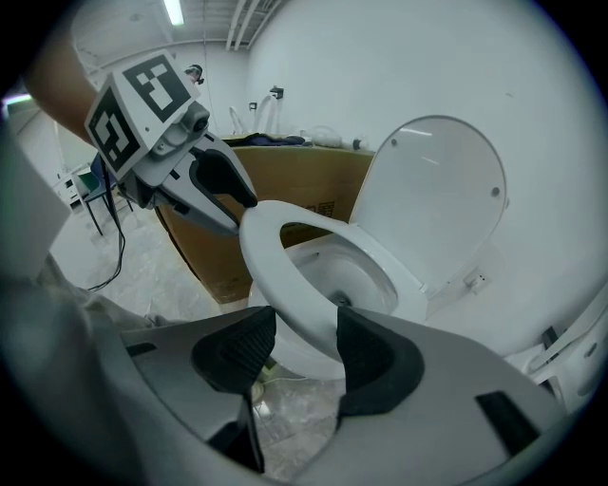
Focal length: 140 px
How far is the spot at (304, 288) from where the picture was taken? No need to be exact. 5 inches.
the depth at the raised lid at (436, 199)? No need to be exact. 10 inches.
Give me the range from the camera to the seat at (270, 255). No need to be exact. 5 inches.
